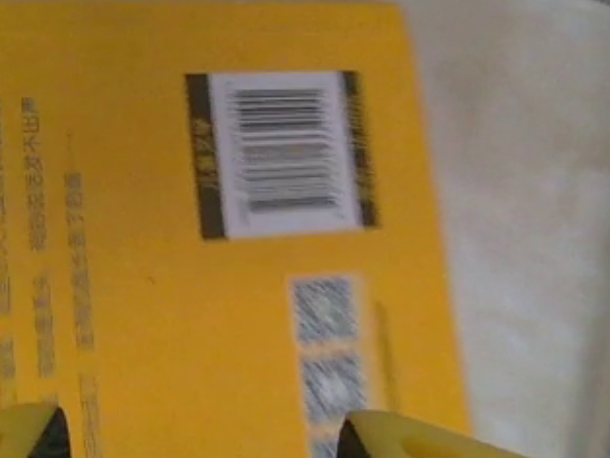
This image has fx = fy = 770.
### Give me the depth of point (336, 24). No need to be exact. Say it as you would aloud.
one hundred seventy-seven millimetres

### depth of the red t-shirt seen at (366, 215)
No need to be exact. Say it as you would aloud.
can't see any red t-shirt

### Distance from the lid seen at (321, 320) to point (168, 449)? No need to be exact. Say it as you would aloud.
no lid visible

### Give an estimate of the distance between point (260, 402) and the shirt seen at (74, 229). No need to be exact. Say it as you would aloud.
not found

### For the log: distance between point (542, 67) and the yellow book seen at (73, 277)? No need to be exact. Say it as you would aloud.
one hundred thirty-eight millimetres

